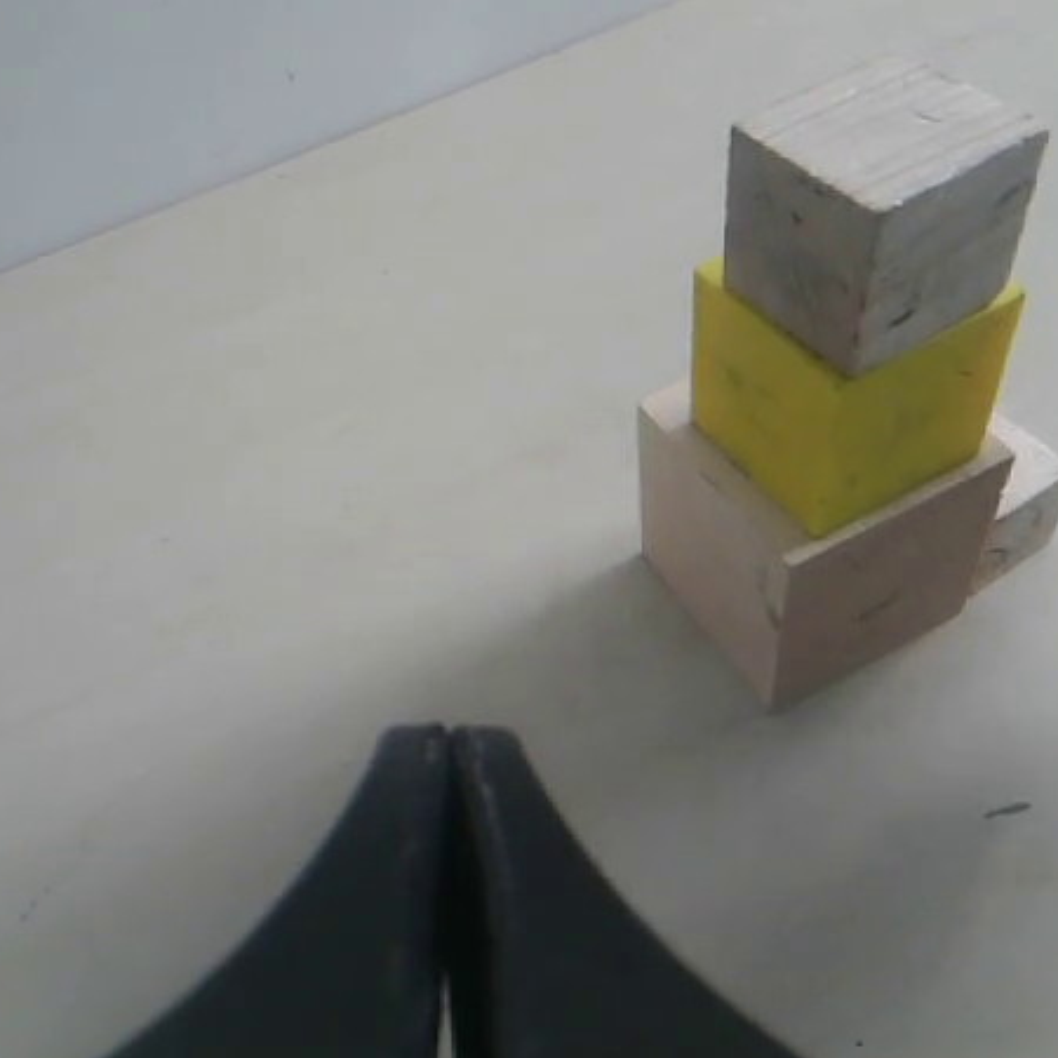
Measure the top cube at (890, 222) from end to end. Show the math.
Real size ≈ 7.3 cm
Opposite edges: (733, 145), (1007, 279)
Apparent size = sqrt((1007 - 733)^2 + (279 - 145)^2) = 305 px
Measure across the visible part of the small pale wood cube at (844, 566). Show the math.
Real size ≈ 10.8 cm
Opposite edges: (643, 529), (969, 589)
Apparent size = sqrt((969 - 643)^2 + (589 - 529)^2) = 331 px
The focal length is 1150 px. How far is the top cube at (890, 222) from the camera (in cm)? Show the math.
Depth = focal length * real size / apparent size = 1150 * 7.3 / 305 = 27.5 cm
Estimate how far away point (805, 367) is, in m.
0.292
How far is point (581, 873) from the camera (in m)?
0.088
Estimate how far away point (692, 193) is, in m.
0.572
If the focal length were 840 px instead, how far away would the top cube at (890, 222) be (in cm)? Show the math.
Depth = focal length * real size / apparent size = 840 * 7.3 / 305 = 20.1 cm
